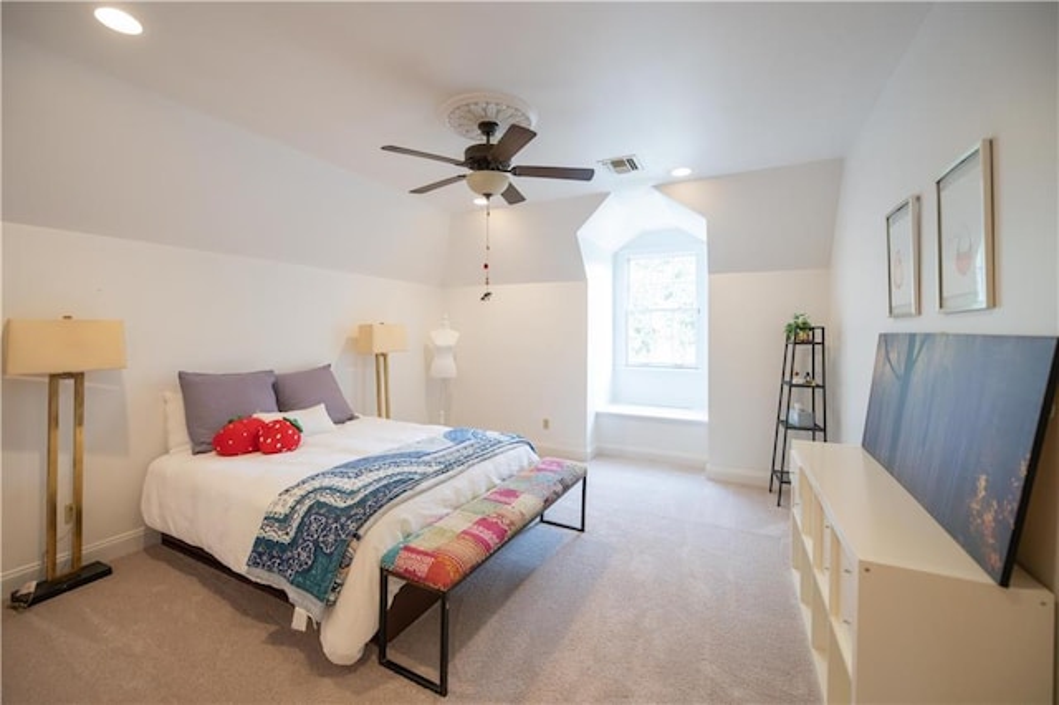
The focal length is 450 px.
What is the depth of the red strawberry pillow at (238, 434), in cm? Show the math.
Endpoints: (212, 441), (261, 431)
True size: about 30.7 cm
Apparent size = sqrt((261 - 212)^2 + (441 - 431)^2) = 50 px
Distance = focal length * true size / apparent size = 450 * 30.7 / 50 = 276.3 cm
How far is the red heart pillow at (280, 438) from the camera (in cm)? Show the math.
Endpoints: (258, 436), (302, 436)
True size: about 27.2 cm
Apparent size = 302 - 258 = 44 px
Distance = focal length * true size / apparent size = 450 * 27.2 / 44 = 278.2 cm
